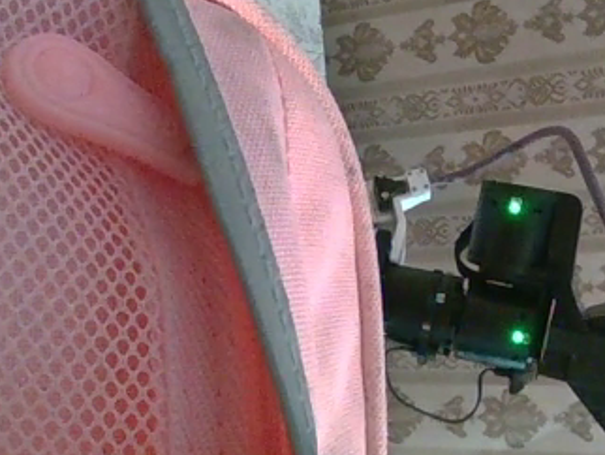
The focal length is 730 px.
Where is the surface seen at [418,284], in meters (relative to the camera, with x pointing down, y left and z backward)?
(0.039, -0.078, -0.499)

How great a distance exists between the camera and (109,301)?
0.377ft

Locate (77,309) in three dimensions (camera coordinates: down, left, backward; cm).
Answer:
(1.3, 3.5, -11.3)

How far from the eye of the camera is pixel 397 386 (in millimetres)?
854

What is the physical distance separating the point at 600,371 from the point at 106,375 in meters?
0.402

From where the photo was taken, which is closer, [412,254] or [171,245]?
[171,245]

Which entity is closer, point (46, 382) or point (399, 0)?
point (46, 382)

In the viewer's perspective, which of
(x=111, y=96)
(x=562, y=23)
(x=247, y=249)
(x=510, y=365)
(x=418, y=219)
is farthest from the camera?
(x=418, y=219)

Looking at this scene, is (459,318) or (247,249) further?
(459,318)

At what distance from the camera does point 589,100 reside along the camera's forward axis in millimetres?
763

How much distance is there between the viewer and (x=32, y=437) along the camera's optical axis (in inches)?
4.15

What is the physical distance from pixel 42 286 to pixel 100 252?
0.034ft

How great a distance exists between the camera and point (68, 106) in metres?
0.112

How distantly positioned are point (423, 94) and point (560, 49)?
151 mm

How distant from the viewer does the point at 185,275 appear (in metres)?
0.118

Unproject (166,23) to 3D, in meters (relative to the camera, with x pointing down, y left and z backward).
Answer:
(-0.030, 0.020, -0.108)

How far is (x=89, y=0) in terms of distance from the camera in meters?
0.117

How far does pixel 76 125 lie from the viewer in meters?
0.113

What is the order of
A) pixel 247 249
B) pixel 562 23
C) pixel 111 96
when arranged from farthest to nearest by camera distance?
pixel 562 23
pixel 111 96
pixel 247 249

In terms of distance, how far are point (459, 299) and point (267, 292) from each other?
0.416 m

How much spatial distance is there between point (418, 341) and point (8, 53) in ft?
1.370

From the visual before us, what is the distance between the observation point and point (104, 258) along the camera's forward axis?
0.379 ft

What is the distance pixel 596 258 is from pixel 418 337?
1.181 ft
